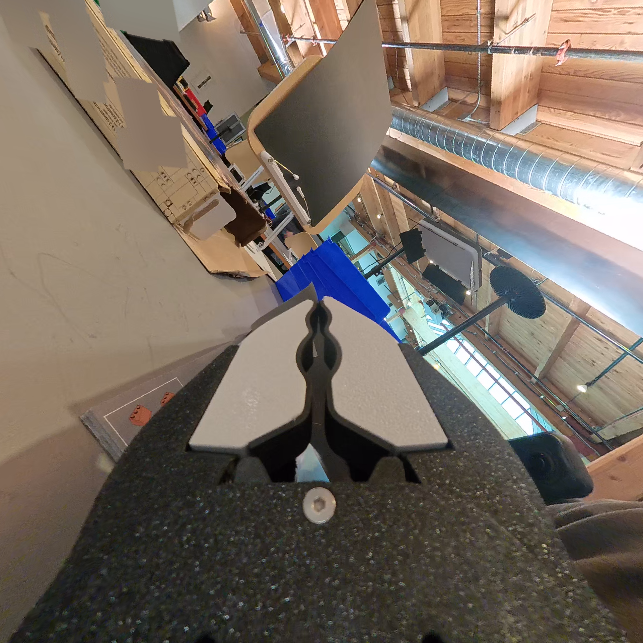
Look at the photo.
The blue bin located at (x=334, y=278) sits 0.594 metres from the camera.
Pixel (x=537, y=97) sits 2.465 metres from the camera.
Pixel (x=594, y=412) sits 4.749 metres from the camera.
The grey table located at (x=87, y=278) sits 0.163 metres from the camera.
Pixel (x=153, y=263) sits 0.239 metres from the camera.
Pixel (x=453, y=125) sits 2.565 metres from the camera.
